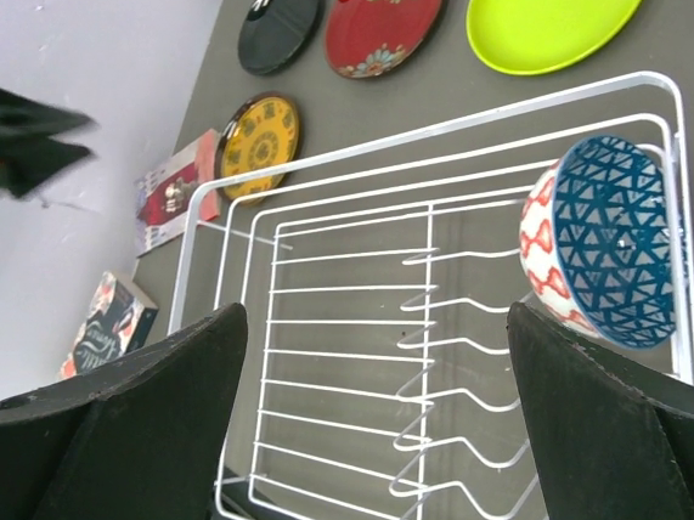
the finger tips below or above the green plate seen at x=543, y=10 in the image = Below.
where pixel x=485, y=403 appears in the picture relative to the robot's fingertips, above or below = Below.
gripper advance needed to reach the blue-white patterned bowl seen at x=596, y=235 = 4.7 inches.
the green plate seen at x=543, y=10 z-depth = 16.0 inches.
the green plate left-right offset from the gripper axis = 5.4 inches right.
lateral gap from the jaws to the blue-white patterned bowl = 5.4 inches right.
